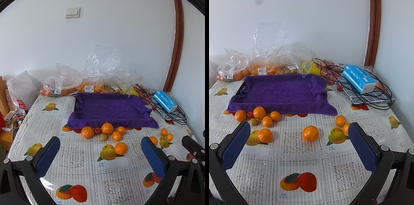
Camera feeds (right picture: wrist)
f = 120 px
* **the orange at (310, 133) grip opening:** 4.6cm
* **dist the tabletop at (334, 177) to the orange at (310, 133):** 13.4cm
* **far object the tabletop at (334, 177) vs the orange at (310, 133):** the orange
